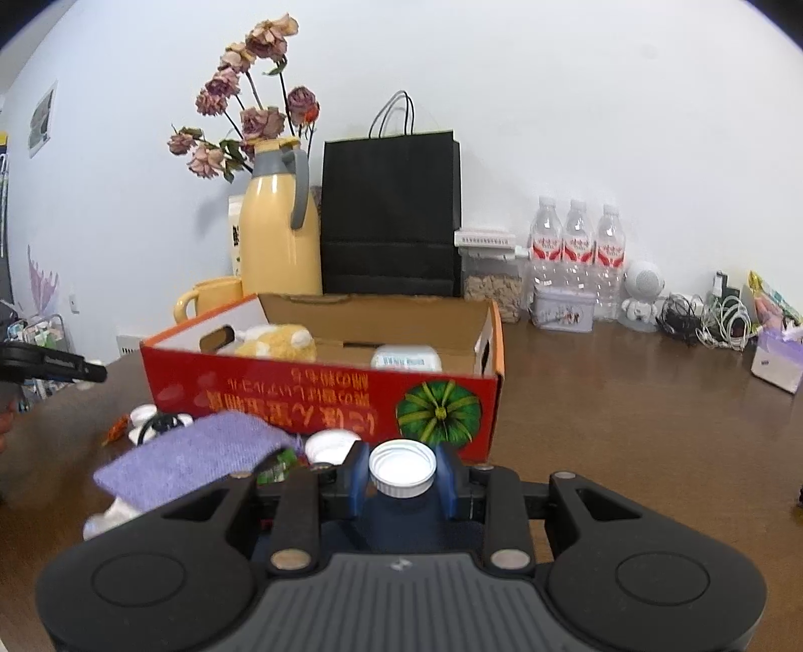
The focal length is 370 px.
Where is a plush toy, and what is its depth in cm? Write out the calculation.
Pixel: (277, 340)
Edge pixels: (245, 339), (315, 343)
Span in the image = √((315 - 245)² + (343 - 339)²) = 70 px
True span ≈ 7.2 cm
Depth = focal length · true span / span in the image = 370 · 7.2 / 70 = 38.1 cm
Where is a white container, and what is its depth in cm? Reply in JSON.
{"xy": [556, 309], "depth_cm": 56.6}
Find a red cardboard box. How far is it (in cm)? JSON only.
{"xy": [452, 403], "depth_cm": 24.2}
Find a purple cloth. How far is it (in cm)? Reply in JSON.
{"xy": [185, 458], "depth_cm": 18.8}
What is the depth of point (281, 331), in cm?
36.1
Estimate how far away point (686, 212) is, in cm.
54.2
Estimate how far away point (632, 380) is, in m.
0.388
